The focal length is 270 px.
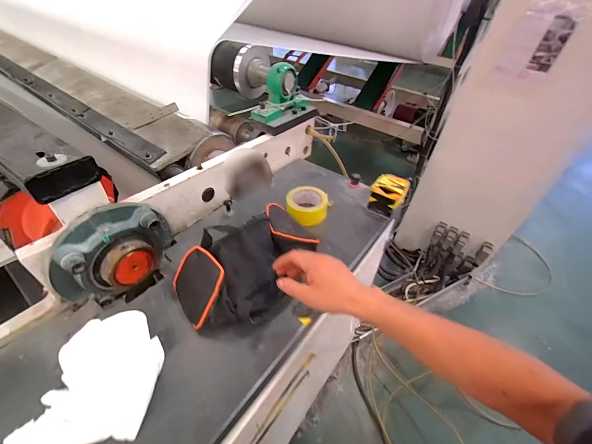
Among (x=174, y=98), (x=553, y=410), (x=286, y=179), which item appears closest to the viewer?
(x=553, y=410)

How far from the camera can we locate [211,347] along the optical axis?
47.5 cm

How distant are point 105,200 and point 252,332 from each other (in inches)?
14.52

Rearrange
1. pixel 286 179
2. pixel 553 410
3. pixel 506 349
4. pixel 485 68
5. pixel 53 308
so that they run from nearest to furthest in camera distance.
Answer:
pixel 553 410, pixel 506 349, pixel 53 308, pixel 286 179, pixel 485 68

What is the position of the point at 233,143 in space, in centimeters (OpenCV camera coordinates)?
(-20.8, -26.2, 90.3)

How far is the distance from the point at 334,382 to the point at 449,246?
1.012m

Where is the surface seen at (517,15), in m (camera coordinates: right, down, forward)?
(0.825, -0.772, 1.009)

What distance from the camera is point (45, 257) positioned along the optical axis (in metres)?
0.472

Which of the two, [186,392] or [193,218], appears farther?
[193,218]

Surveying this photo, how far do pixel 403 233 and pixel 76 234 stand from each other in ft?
5.755

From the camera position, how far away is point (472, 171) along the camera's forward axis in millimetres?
1311

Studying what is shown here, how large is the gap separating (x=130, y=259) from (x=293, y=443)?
1.078 metres

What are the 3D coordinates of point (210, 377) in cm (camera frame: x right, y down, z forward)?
(-14.1, 25.4, 44.2)

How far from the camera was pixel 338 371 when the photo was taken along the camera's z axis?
1.341 m

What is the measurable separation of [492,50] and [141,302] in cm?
153.9

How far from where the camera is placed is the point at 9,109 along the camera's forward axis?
57.2 cm

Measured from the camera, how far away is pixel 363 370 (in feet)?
4.396

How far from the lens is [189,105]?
3.251 feet

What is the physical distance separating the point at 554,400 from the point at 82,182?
2.289 ft

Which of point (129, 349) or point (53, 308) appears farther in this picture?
point (53, 308)

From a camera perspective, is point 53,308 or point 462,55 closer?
point 53,308

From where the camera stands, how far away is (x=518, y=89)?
39.49 inches

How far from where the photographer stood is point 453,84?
2.159 meters
